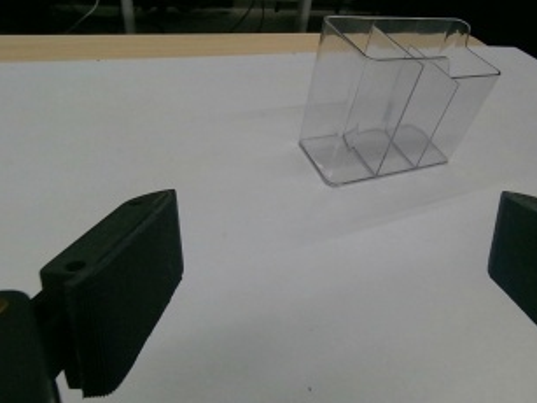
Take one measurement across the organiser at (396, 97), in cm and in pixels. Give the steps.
Physical size ~ 13.4 cm
Edges: (307, 100), (482, 104)
Size in the image = sqrt((482 - 307)**2 + (104 - 100)**2) = 175 px
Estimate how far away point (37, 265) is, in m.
0.200
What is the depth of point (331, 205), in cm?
27.2
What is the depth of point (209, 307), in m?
0.202
